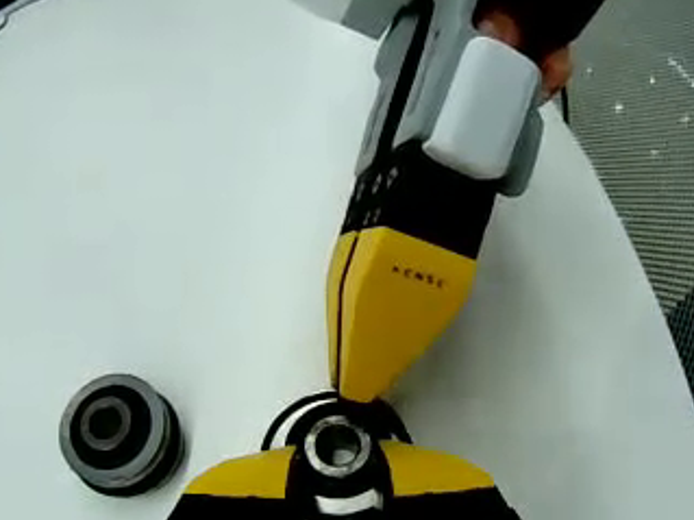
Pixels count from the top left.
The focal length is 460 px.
Camera-to-small metal wheel near x=340, y=449 range?
[1] 26.6 cm [2] 13.2 cm
2
Depth estimate for the point at x=116, y=225, please.
[1] 22.5 cm [2] 47.0 cm
1
Ranking the point at x=140, y=194 and the point at x=462, y=85 by distance from the camera, which comes out farther?
[1] the point at x=462, y=85 [2] the point at x=140, y=194
2
Depth of the point at x=349, y=388 from the viewer?
[1] 54.6 cm [2] 25.6 cm [3] 12.0 cm [4] 116.6 cm
3
Where along the depth axis is the point at x=20, y=318, counting from the camera?
[1] 18.3 cm [2] 25.7 cm [3] 13.0 cm [4] 36.1 cm
1
What is the direct line distance between the small metal wheel near x=340, y=449 and the point at x=120, y=336?
[1] 6.0 cm [2] 3.4 cm [3] 10.7 cm
3
How far away does the point at x=266, y=270 sit from the point where this was shot?
[1] 20.0 cm [2] 48.7 cm [3] 31.3 cm [4] 76.0 cm
1
